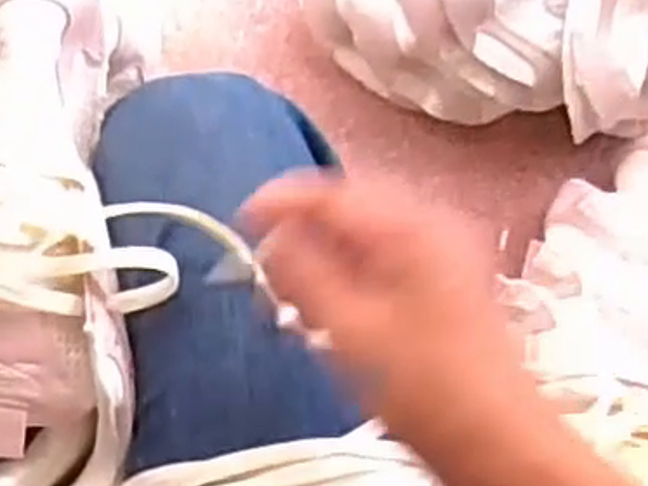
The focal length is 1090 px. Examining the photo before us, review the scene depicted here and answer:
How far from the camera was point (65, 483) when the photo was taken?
444 millimetres

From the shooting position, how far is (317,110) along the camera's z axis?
0.926 meters

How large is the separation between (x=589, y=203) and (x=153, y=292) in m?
0.538

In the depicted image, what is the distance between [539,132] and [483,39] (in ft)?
0.421

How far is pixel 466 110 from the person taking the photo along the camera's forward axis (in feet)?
2.942

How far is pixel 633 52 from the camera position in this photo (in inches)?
34.22

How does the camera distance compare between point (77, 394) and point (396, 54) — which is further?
point (396, 54)

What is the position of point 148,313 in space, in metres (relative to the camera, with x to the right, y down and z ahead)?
(-0.072, 0.029, 0.443)

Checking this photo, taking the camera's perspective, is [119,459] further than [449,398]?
Yes

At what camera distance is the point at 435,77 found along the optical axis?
0.871 meters

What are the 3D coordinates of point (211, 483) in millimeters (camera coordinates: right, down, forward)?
(-44, 93, 416)

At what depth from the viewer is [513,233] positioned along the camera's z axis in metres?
0.942

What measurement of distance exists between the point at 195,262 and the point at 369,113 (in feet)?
1.713

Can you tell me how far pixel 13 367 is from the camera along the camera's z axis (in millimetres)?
411

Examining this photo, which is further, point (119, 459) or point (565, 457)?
point (119, 459)

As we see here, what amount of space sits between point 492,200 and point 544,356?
0.192 metres

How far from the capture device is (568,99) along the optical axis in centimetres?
86.4

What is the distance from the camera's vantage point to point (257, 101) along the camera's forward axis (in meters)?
0.470

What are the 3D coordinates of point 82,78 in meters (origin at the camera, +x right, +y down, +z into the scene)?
(-0.103, -0.070, 0.465)

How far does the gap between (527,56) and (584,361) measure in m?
0.243

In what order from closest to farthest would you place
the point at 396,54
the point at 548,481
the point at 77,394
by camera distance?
the point at 548,481 < the point at 77,394 < the point at 396,54

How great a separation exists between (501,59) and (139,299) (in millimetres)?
508

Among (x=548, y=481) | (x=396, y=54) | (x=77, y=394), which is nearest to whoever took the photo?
(x=548, y=481)
